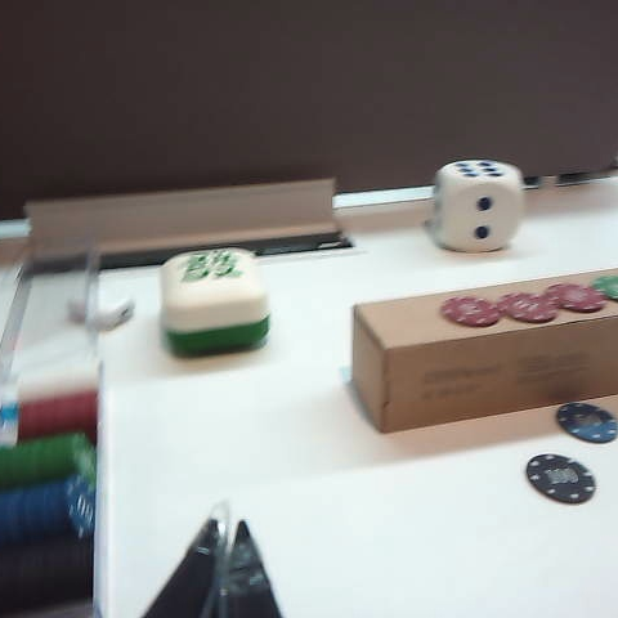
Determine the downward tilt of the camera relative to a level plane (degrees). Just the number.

29

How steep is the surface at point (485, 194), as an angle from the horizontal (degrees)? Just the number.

86

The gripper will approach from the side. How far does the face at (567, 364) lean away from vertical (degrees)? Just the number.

2

